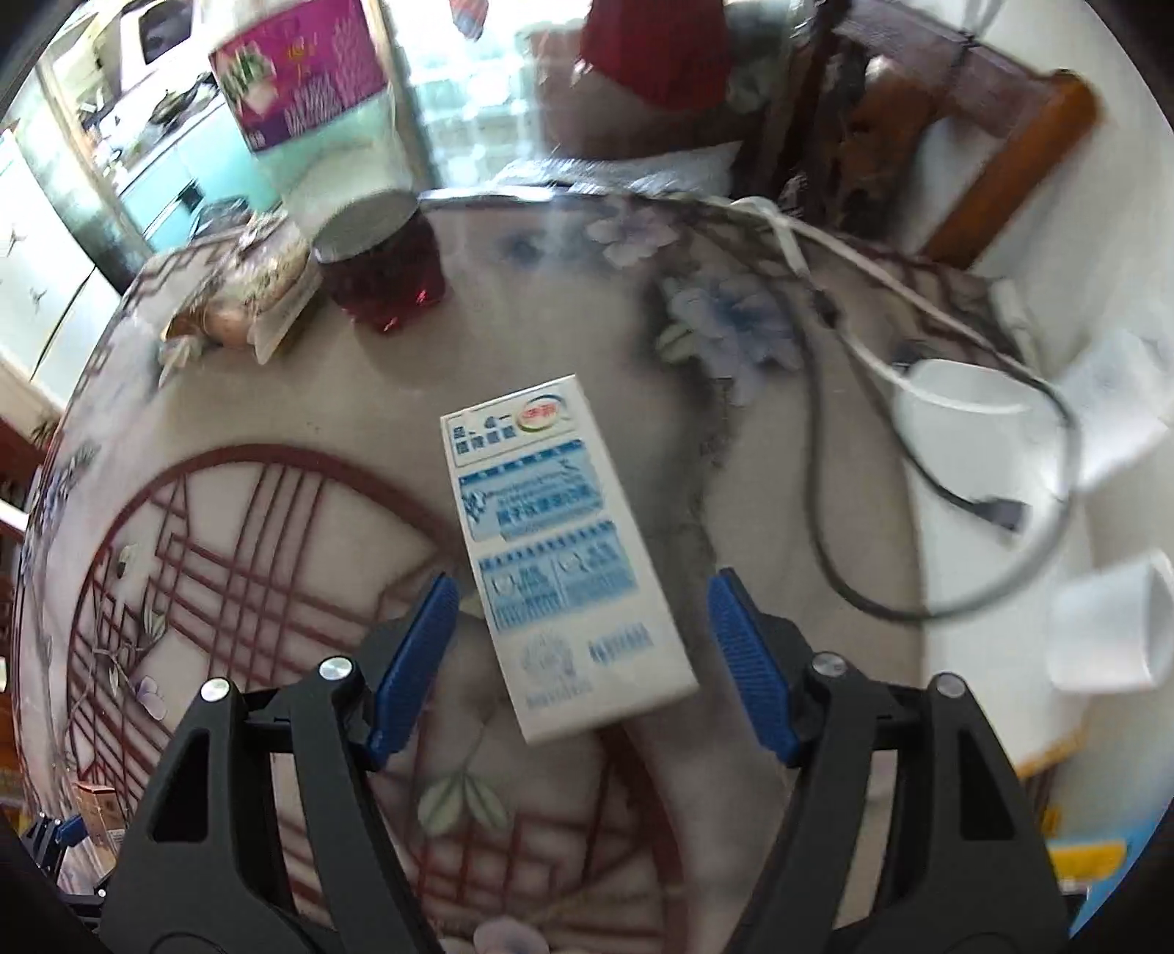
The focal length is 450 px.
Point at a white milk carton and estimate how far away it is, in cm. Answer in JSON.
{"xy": [577, 610], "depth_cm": 12.5}
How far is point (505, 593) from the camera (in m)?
0.128
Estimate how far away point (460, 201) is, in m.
0.274
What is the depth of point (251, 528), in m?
0.178
